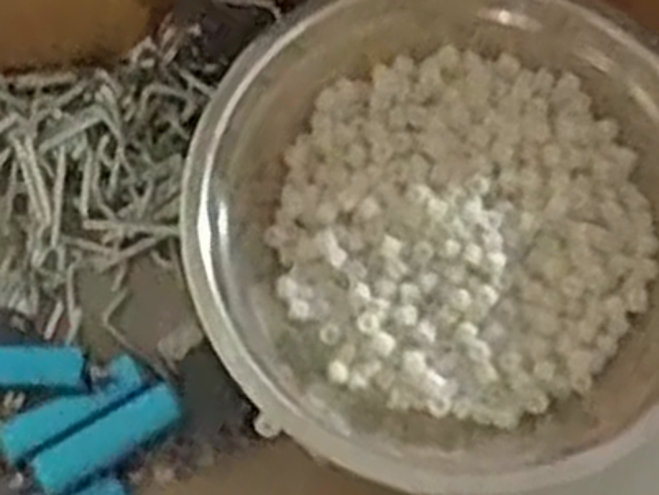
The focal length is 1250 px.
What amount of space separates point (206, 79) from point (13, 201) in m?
0.115

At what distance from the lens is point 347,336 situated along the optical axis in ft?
2.007

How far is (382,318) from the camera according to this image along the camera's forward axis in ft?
2.004

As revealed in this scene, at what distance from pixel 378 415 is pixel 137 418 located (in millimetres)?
115

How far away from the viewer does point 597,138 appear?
0.616 metres

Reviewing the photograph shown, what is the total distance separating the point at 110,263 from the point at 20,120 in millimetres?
84

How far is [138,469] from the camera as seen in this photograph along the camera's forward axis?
59.0 cm

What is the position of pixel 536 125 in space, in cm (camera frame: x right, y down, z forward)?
(10.3, -6.0, 61.8)

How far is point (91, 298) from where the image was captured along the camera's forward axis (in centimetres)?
62.9

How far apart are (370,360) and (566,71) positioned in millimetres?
174

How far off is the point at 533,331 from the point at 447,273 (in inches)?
1.95

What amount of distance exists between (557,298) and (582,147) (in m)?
0.076

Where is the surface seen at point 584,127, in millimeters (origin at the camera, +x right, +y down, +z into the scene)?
(127, -60, 619)

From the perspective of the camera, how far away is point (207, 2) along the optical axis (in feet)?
2.137

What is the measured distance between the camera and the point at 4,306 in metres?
0.618

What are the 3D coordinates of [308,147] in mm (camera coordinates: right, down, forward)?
(-11, -51, 629)

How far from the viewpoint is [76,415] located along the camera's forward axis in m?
0.590

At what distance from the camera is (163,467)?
1.940 feet
